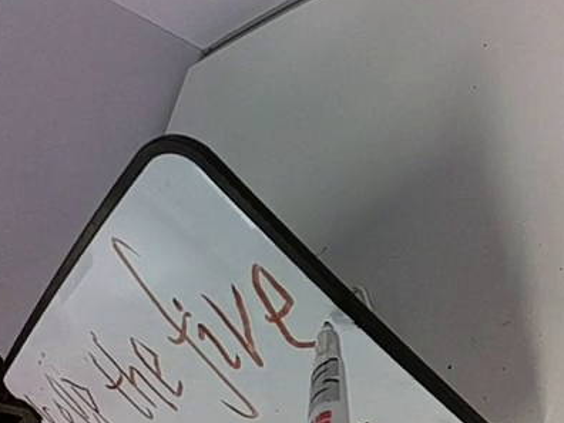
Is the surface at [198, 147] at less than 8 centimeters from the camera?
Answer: no
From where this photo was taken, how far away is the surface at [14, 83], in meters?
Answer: Somewhere near 0.660 meters.
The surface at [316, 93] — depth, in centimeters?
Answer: About 45.8 centimeters from the camera.
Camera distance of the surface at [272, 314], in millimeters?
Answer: It's about 181 millimeters away.
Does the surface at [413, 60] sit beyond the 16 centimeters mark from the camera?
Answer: yes
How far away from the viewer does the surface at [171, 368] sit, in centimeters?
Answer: 22.1 centimeters, roughly.
